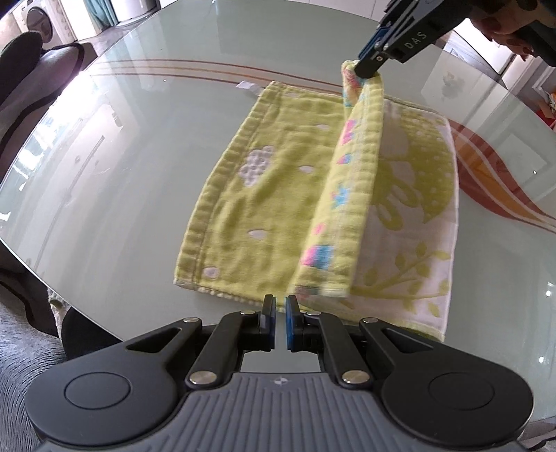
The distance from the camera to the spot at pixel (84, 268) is 17.7 centimeters.
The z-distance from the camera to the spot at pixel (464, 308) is 16.9 centimeters.
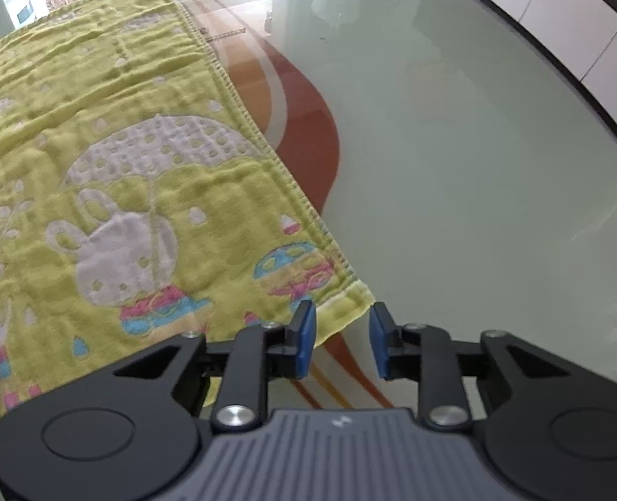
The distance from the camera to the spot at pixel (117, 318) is 16.4 centimeters.
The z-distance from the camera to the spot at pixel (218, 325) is 16.7 centimeters.
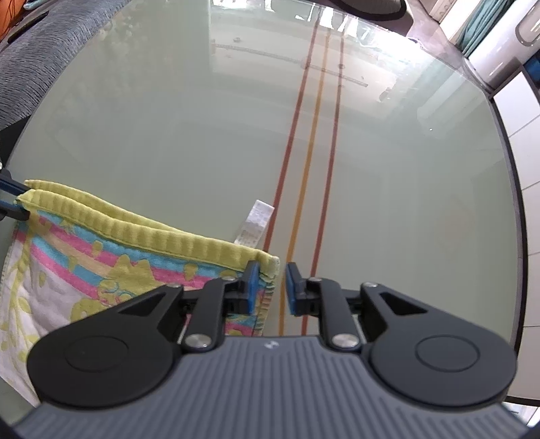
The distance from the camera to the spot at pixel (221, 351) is 5.5 centimeters.
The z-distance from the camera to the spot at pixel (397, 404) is 3.6 centimeters.
